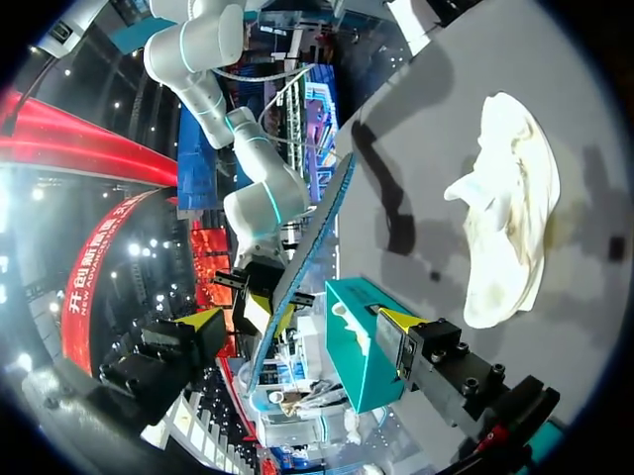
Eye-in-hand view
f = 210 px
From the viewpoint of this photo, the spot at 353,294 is 0.612m away.
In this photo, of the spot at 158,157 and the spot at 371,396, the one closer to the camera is the spot at 371,396.
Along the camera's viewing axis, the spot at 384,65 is 1.354m out.
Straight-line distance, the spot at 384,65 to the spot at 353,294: 1.979m.
